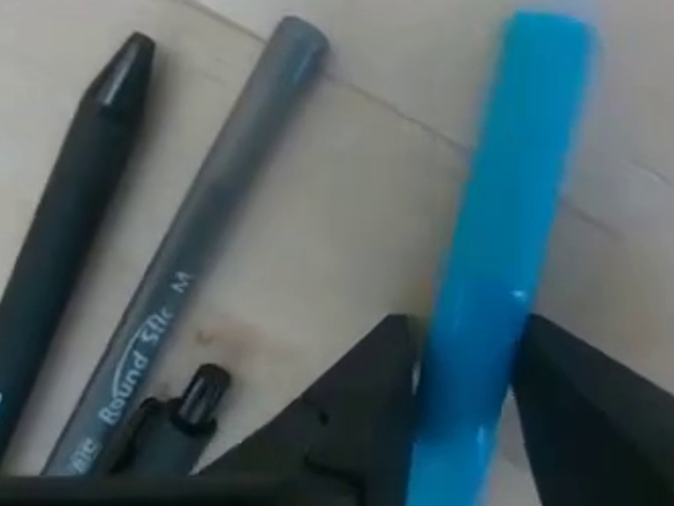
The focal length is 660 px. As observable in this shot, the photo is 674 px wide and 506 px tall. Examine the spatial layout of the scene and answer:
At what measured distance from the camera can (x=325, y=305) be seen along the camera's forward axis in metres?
0.104

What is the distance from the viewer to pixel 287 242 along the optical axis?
0.102 meters

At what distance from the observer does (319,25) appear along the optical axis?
9.3 cm

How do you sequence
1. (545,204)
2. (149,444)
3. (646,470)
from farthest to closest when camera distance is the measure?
(149,444)
(545,204)
(646,470)

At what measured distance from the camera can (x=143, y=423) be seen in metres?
0.111

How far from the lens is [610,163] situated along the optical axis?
0.302 ft

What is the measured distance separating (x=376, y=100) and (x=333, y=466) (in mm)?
54

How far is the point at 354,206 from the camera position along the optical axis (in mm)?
99

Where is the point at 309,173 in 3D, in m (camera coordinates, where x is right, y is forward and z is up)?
(-0.004, 0.099, 0.012)

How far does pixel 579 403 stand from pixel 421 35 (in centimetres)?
5.4

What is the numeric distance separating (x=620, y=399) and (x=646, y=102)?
1.70 inches

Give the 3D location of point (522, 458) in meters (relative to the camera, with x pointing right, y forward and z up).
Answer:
(0.031, 0.106, -0.034)

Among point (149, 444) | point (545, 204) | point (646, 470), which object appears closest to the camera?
point (646, 470)

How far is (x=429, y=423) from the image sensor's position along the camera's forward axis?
0.322ft

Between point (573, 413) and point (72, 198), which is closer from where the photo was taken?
point (573, 413)

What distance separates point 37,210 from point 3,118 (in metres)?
0.016

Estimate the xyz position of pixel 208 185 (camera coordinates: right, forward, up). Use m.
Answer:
(-0.019, 0.100, 0.010)

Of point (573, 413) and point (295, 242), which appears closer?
point (573, 413)

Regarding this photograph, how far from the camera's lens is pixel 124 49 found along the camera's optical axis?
94mm

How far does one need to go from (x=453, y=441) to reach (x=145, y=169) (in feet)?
0.202

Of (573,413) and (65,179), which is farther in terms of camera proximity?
(65,179)

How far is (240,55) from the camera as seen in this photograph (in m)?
0.096

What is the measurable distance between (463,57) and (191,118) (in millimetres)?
41
